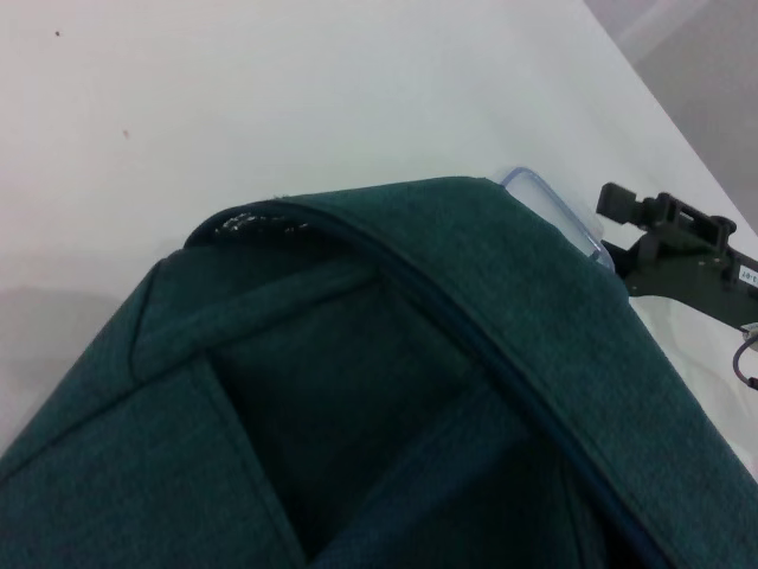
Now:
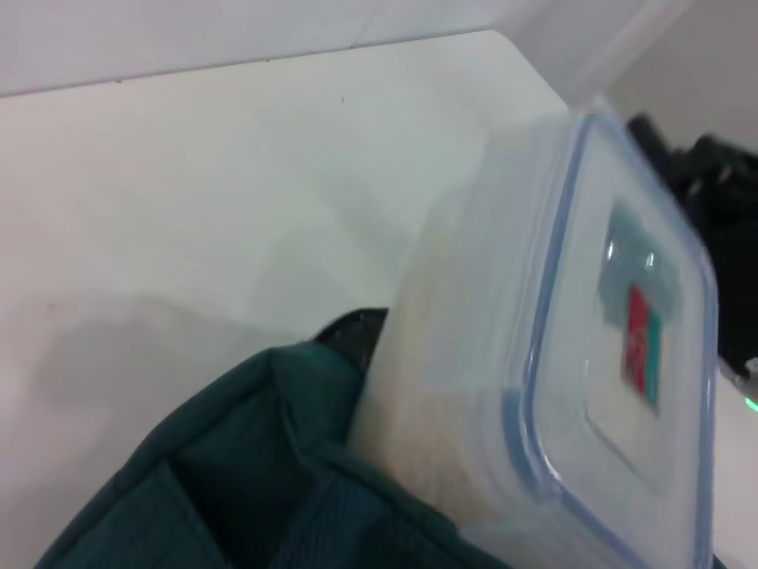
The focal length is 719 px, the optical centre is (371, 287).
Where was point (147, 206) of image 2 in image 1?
[219, 73]
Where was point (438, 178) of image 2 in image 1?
[496, 99]
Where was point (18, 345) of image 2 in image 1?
[95, 179]
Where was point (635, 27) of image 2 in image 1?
out of view
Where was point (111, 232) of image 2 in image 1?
[185, 91]
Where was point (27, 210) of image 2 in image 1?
[105, 54]
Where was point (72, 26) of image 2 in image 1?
out of view
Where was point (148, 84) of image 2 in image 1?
out of view
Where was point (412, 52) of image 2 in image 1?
out of view
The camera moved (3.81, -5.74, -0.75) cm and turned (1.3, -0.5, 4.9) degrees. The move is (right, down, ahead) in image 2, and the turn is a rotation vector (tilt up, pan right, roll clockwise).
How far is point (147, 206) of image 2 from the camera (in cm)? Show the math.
Same point in image 1: (219, 73)
Lens distortion: small
Without the rotation = (219, 73) rotated by (-1.3, 0.5, -4.9) degrees = (210, 104)
Disparity in y = 104 - 206 = -102 px
Pixels from centre = 104 - 287 = -183 px
Depth = (focal length · move down - pixels from centre · move ahead) / disparity = (719 · (-5.74) - (-183) · (-0.75)) / (-102) = (-4127.06 - 137.25) / (-102) = -4264.31 / (-102) = 41.8 cm
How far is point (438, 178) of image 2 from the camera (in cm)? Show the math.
Same point in image 1: (496, 99)
Lens distortion: small
Without the rotation = (496, 99) rotated by (-1.3, 0.5, -4.9) degrees = (486, 106)
Disparity in y = 106 - 178 = -72 px
Pixels from centre = 106 - 287 = -181 px
Depth = (focal length · move down - pixels from centre · move ahead) / disparity = (719 · (-5.74) - (-181) · (-0.75)) / (-72) = (-4127.06 - 135.75) / (-72) = -4262.81 / (-72) = 59.2 cm
